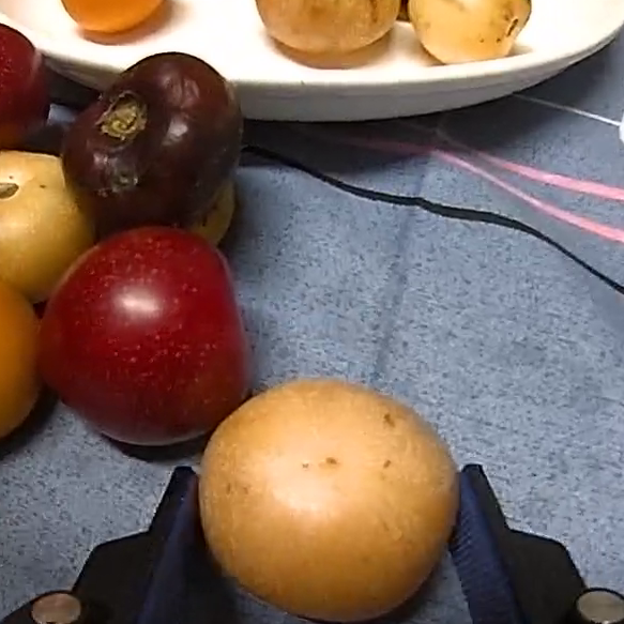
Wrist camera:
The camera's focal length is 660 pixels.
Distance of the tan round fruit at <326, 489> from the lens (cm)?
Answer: Approximately 9.9 centimetres.
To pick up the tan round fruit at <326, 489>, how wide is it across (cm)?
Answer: The tan round fruit at <326, 489>: about 4.3 centimetres.
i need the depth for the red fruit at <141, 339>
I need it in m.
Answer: Roughly 0.109 metres.
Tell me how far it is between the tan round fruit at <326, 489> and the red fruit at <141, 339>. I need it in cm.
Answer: It's about 4.0 centimetres.
